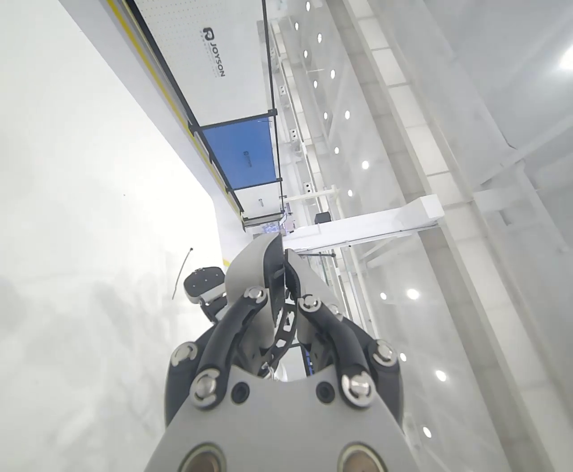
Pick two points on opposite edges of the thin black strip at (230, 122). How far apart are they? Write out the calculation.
Real span ≈ 72.9 cm
Endpoints: (196, 130), (276, 112)
Span in the image = √((276 - 196)² + (130 - 112)²) = 82 px
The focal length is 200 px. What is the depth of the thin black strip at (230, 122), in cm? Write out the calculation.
Distance = focal length × real span / span in the image = 200 × 72.9 / 82 = 177.8 cm
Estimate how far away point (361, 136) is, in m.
3.77
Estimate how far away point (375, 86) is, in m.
3.38
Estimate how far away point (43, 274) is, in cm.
18.1
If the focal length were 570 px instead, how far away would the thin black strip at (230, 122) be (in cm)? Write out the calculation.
Distance = focal length × real span / span in the image = 570 × 72.9 / 82 = 506.7 cm
